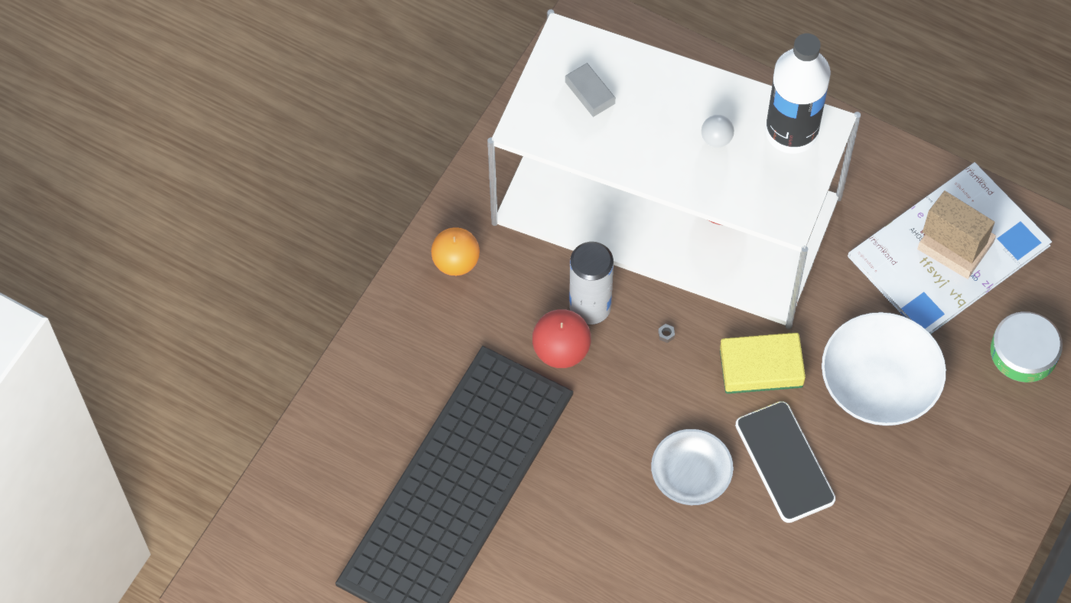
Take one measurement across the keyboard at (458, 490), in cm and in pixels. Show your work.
Physical size ≈ 12.9 cm
Endpoints: (411, 461), (499, 516)
Size in pixels = √((499 − 411)² + (516 − 461)²) = 104 px
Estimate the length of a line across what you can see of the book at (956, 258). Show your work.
Physical size ≈ 14.8 cm
Endpoints: (916, 204), (983, 294)
Size in pixels = √((983 − 916)² + (294 − 204)²) = 112 px
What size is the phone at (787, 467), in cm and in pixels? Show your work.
Physical size ≈ 14.8 cm
Endpoints: (759, 409), (811, 514)
Size in pixels = √((811 − 759)² + (514 − 409)²) = 117 px
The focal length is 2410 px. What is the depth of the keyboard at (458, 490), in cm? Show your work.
Depth = focal length × physical size ÷ size in pixels = 2410 × 12.9 ÷ 104 = 298.9 cm
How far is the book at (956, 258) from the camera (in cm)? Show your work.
Depth = focal length × physical size ÷ size in pixels = 2410 × 14.8 ÷ 112 = 318.5 cm
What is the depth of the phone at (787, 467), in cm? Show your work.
Depth = focal length × physical size ÷ size in pixels = 2410 × 14.8 ÷ 117 = 304.9 cm
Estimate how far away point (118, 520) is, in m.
3.622
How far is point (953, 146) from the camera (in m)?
4.148
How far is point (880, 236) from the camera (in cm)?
308.2
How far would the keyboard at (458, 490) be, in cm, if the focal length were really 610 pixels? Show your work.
Depth = focal length × physical size ÷ size in pixels = 610 × 12.9 ÷ 104 = 75.7 cm
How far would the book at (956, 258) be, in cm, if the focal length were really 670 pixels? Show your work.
Depth = focal length × physical size ÷ size in pixels = 670 × 14.8 ÷ 112 = 88.5 cm
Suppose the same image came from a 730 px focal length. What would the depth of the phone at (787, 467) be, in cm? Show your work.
Depth = focal length × physical size ÷ size in pixels = 730 × 14.8 ÷ 117 = 92.3 cm
